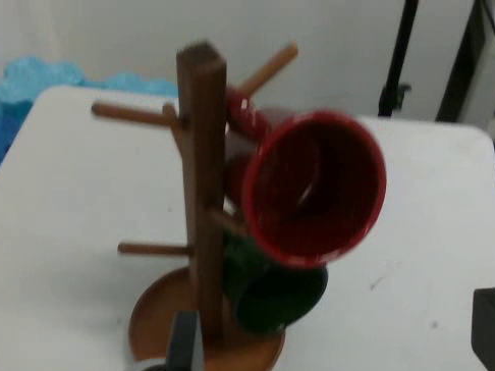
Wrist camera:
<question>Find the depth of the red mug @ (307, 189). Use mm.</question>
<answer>482 mm</answer>
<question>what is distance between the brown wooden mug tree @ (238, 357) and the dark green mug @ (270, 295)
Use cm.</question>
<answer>6.7 cm</answer>
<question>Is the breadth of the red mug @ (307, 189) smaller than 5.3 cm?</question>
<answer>no</answer>
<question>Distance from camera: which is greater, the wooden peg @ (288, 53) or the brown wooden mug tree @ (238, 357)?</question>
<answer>the brown wooden mug tree</answer>
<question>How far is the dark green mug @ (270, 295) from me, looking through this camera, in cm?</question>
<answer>55.3 cm</answer>
